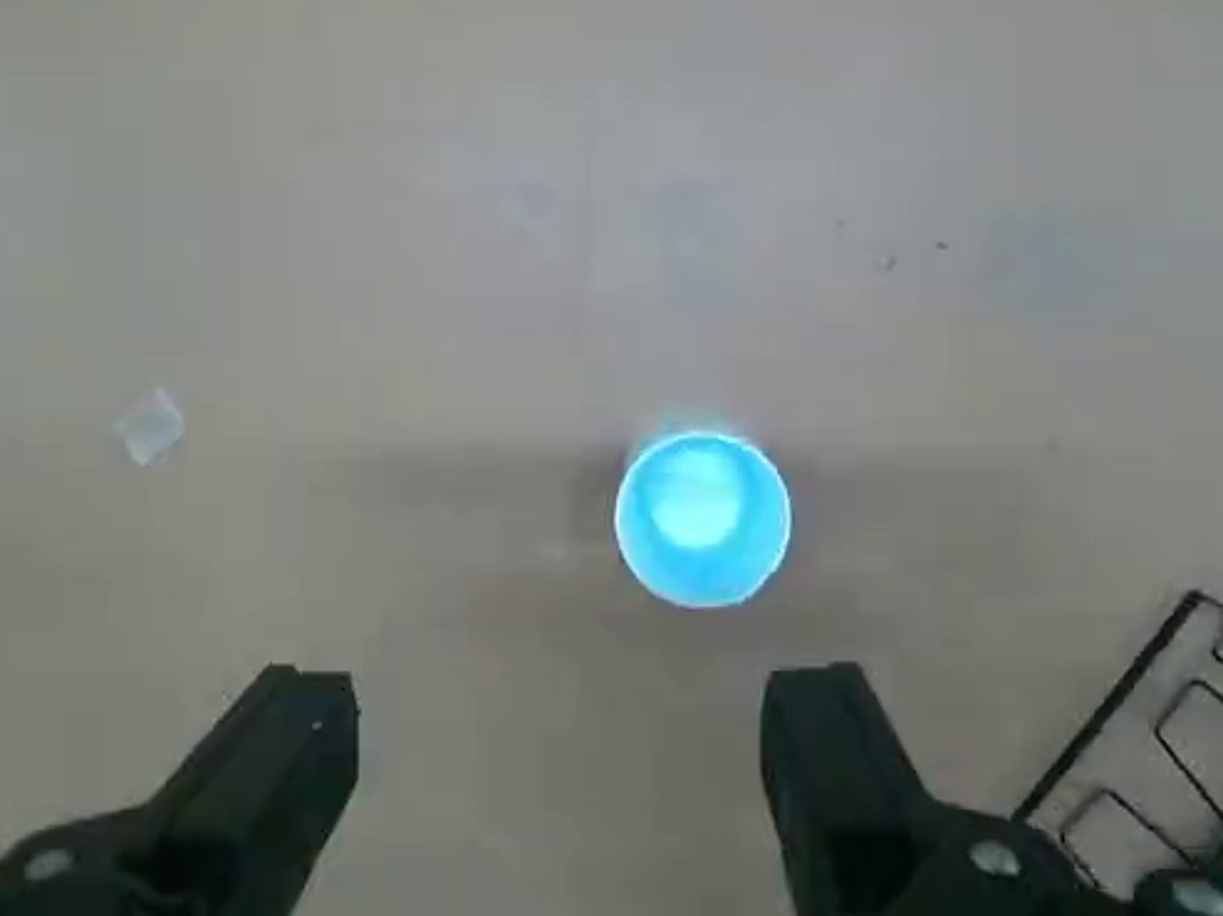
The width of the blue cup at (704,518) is 9.6 cm.
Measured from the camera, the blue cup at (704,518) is 55.9 cm away.
